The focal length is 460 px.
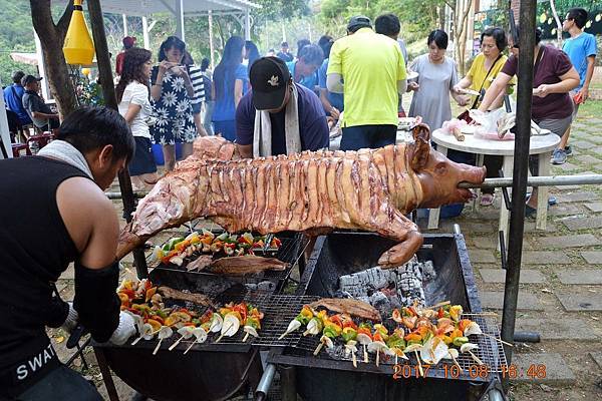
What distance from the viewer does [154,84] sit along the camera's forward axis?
23.0ft

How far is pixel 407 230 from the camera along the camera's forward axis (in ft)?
8.26

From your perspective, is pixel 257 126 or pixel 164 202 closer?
pixel 164 202

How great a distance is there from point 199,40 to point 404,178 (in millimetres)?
28948

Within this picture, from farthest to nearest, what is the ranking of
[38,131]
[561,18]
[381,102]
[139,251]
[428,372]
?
[561,18] → [38,131] → [381,102] → [139,251] → [428,372]

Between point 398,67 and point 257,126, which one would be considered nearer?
point 257,126

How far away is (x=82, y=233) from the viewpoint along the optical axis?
1980 mm

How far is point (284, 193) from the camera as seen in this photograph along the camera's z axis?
9.32 ft

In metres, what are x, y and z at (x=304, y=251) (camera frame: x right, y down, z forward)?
(0.03, 0.42, 3.84)

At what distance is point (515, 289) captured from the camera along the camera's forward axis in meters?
2.62

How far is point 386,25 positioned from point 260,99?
10.2 ft

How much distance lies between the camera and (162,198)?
2.78 m

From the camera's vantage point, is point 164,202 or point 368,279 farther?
point 368,279

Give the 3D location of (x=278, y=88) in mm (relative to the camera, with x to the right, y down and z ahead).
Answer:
(-174, -862, 3561)

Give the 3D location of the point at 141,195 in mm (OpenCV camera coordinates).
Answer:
(-1114, -32, 3238)

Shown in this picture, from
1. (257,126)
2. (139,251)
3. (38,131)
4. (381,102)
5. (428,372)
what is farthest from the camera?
(38,131)

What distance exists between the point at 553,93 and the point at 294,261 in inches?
158

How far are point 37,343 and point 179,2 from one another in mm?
10702

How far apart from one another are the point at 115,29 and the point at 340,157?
116ft

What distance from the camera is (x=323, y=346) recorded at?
245cm

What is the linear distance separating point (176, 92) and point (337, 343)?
18.5ft

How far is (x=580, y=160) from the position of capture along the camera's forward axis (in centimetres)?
810

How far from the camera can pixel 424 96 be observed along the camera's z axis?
6477 mm
